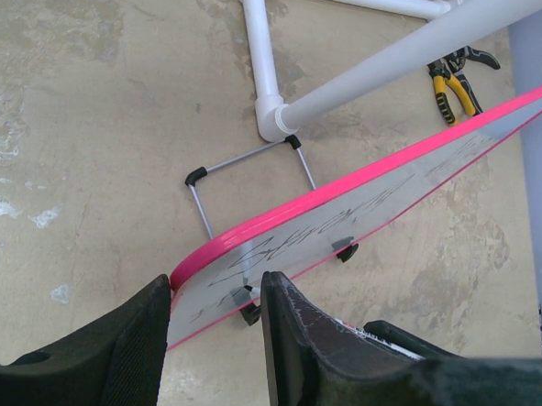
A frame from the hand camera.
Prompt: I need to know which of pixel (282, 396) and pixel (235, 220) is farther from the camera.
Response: Pixel (235, 220)

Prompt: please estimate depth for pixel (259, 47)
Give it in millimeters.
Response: 454 millimeters

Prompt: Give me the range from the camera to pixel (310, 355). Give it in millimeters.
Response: 75 millimeters

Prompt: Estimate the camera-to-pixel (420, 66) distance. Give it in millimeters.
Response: 294 millimeters

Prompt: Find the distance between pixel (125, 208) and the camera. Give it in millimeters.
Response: 377 millimeters

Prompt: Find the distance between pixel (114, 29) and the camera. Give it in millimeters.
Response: 394 millimeters

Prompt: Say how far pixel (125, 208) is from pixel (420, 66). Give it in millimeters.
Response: 284 millimeters

